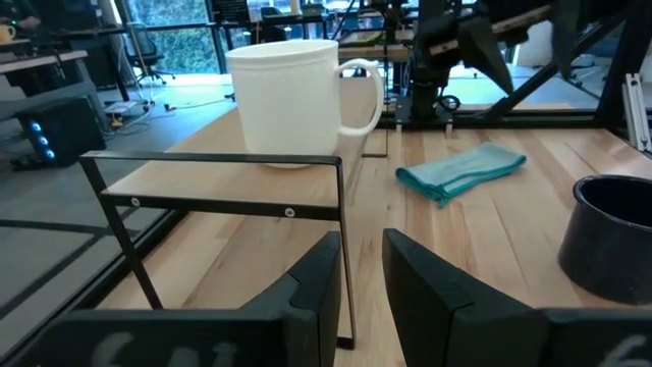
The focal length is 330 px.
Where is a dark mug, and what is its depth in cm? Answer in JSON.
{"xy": [605, 251], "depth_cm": 30.0}
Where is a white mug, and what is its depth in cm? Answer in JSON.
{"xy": [286, 71], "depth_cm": 23.0}
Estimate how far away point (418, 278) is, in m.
0.072
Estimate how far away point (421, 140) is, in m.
0.694
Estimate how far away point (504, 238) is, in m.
0.406
